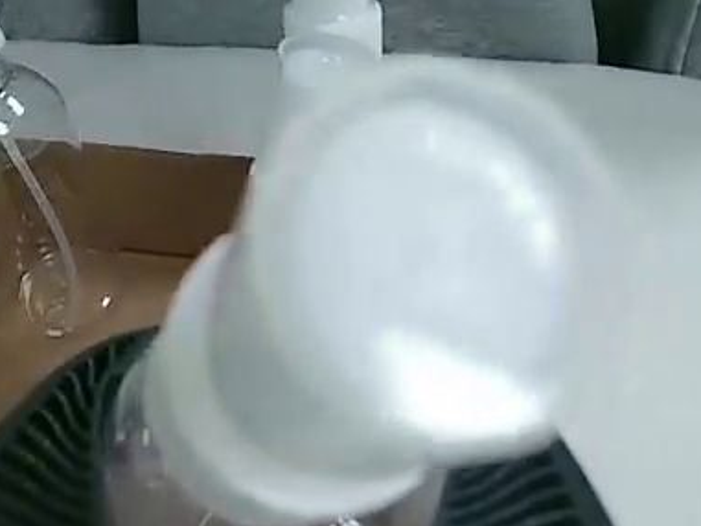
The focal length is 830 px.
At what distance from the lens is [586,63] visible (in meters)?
0.423

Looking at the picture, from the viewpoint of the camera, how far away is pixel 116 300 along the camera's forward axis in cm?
32.0

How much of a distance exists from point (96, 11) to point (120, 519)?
38.3cm

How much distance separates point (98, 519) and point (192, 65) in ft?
1.196

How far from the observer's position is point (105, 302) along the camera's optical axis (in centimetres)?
32.0

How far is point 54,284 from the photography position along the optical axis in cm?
31.7

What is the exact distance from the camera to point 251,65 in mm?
430

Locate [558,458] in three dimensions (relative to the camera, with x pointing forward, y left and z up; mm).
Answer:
(105, -26, -24)

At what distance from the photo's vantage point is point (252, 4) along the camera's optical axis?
41.3cm

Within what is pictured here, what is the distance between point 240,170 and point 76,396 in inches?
7.84

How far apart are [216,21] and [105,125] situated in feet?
0.259

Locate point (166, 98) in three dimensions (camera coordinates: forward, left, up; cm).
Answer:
(41.6, 9.3, 8.4)

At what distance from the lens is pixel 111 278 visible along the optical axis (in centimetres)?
32.7

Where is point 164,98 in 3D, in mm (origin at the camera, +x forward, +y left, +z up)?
(416, 94, 84)

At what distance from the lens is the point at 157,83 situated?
16.65 inches

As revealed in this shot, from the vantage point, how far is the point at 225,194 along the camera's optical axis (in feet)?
1.018
